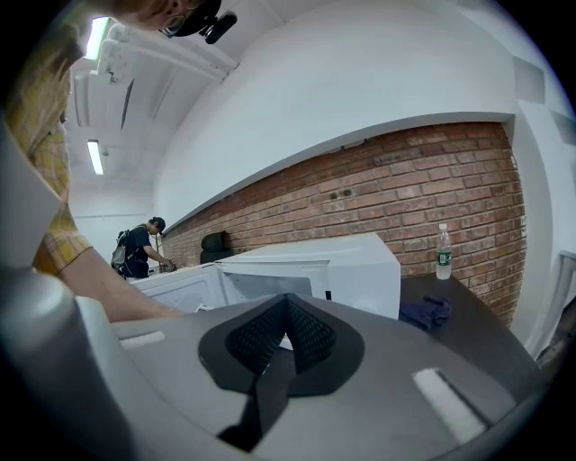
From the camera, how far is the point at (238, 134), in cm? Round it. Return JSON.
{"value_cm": 84}
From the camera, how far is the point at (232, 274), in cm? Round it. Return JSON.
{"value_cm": 41}
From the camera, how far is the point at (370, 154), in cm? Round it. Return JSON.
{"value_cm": 57}
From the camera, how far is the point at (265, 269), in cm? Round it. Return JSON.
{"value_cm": 29}
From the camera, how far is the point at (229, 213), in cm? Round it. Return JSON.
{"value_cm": 114}
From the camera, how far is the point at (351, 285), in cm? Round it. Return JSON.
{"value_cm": 18}
